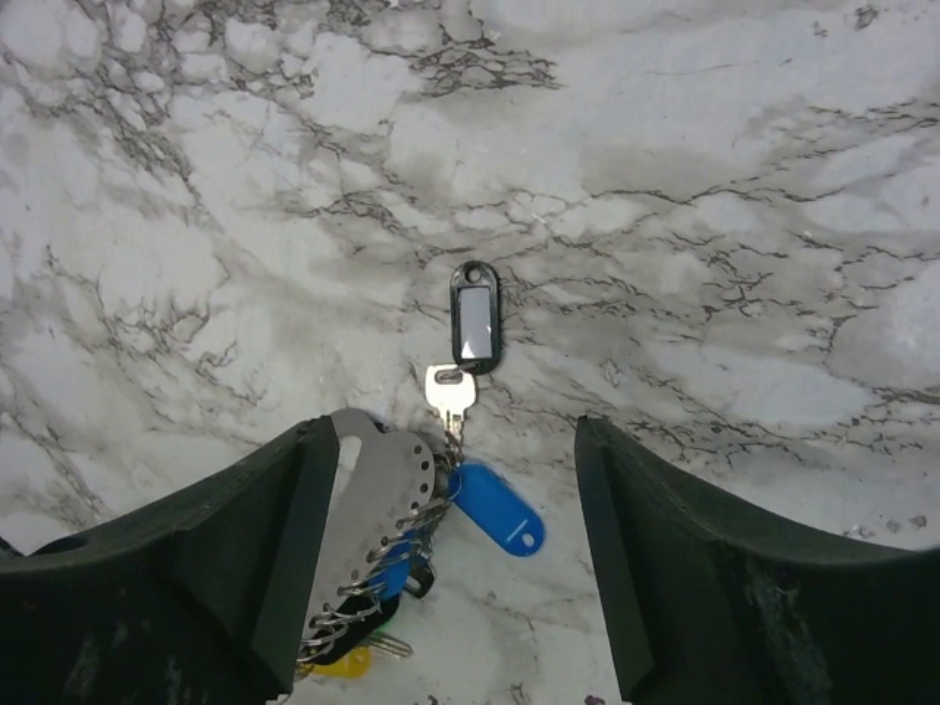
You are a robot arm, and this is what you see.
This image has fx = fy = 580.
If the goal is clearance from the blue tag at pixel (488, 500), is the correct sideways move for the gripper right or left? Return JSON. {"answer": "left"}
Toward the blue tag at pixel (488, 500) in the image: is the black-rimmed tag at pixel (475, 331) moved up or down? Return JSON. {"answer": "down"}
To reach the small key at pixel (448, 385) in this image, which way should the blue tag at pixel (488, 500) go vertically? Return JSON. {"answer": "up"}
